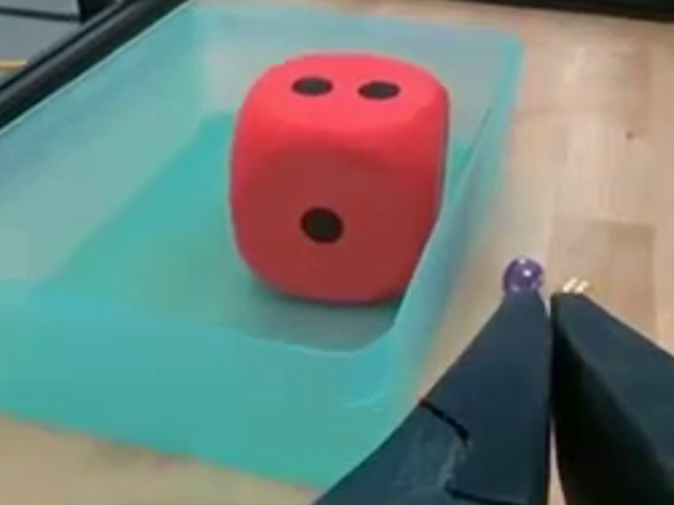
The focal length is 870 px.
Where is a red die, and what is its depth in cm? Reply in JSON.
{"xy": [345, 111], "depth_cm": 32.8}
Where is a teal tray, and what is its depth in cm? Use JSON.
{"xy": [89, 272], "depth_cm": 37.5}
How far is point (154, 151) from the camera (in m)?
0.444
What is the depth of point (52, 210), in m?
0.373
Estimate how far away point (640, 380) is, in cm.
8.0
